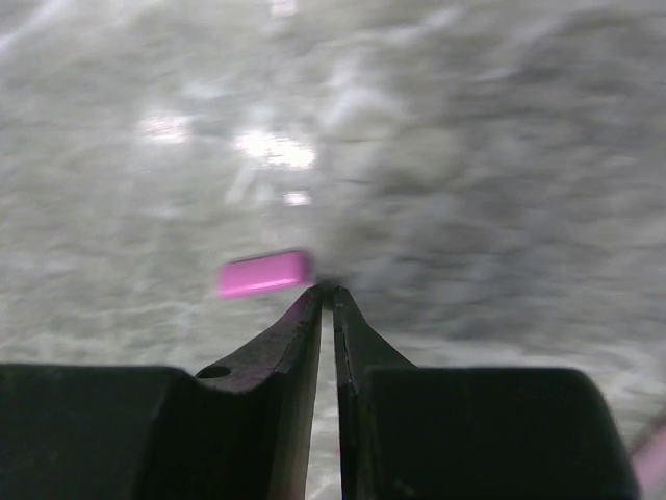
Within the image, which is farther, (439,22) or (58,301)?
(58,301)

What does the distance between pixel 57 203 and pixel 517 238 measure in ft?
0.526

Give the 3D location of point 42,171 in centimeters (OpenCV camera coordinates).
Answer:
(-10.4, -2.7, 14.1)

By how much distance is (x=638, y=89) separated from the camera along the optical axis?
10.6 centimetres

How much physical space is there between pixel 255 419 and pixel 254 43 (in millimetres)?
99

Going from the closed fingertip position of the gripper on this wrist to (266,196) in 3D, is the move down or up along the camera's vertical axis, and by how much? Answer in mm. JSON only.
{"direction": "up", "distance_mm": 35}

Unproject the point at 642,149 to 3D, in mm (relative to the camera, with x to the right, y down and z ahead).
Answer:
(85, -27, 113)

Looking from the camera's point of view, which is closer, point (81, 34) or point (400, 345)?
point (81, 34)

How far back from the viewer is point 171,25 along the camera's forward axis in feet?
0.371

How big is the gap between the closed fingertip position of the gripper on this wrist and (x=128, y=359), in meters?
0.101

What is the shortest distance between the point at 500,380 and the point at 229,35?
0.114 m

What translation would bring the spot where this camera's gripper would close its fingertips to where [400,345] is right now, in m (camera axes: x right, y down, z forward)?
(0.028, 0.019, 0.009)

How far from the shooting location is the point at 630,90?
0.350 feet

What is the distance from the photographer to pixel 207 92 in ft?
0.396

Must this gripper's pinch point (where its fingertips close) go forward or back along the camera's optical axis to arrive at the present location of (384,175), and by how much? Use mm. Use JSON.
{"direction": "back", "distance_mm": 23}

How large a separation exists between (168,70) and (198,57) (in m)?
0.010

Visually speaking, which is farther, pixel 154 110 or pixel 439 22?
pixel 154 110

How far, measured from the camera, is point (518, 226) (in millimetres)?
129

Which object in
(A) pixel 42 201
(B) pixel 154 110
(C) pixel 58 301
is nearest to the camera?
(B) pixel 154 110

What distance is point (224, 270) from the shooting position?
0.486 feet

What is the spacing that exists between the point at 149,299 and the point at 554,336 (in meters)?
0.156

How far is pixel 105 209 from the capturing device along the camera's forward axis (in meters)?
0.145

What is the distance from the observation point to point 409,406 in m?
0.033

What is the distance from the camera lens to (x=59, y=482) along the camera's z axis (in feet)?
0.097

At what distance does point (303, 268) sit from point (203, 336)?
6.0 centimetres

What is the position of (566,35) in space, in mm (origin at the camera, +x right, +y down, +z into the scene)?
(57, -54, 103)

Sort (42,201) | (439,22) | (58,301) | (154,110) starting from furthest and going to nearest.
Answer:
1. (58,301)
2. (42,201)
3. (154,110)
4. (439,22)
